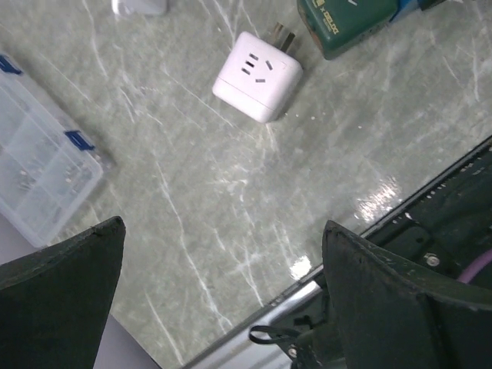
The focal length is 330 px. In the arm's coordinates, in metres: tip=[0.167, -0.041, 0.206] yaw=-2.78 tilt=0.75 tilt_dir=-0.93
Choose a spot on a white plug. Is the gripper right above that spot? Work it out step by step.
White plug: at (258, 77)
Spot straight below the gripper: (280, 170)
Error right in the image ≈ -0.013 m
Error up in the image ≈ 0.084 m
Image right, in the arm's axes = (cos(yaw), sin(yaw)) = (cos(-2.78), sin(-2.78)) = (-0.935, -0.354)
Image up, in the arm's axes = (-sin(yaw), cos(yaw)) = (0.354, -0.935)
Move = error right × image right + error up × image up = -0.013 × (-0.935, -0.354) + 0.084 × (0.354, -0.935) = (0.042, -0.074) m
Goal = tip + move = (0.167, -0.041) + (0.042, -0.074) = (0.209, -0.115) m
Length of the move = √(0.042² + (-0.074)²) = 0.085 m
Lined up (within 0.02 m)? 0.085 ≥ 0.02, so no
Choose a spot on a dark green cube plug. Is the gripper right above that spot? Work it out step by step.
Dark green cube plug: at (340, 21)
Spot straight below the gripper: (280, 170)
Error right in the image ≈ 0.048 m
Error up in the image ≈ 0.122 m
Image right, in the arm's axes = (cos(yaw), sin(yaw)) = (cos(-2.78), sin(-2.78)) = (-0.935, -0.354)
Image up, in the arm's axes = (-sin(yaw), cos(yaw)) = (0.354, -0.935)
Move = error right × image right + error up × image up = 0.048 × (-0.935, -0.354) + 0.122 × (0.354, -0.935) = (-0.002, -0.131) m
Goal = tip + move = (0.167, -0.041) + (-0.002, -0.131) = (0.165, -0.172) m
Length of the move = √((-0.002)² + (-0.131)²) = 0.131 m
Lined up (within 0.02 m)? 0.131 ≥ 0.02, so no
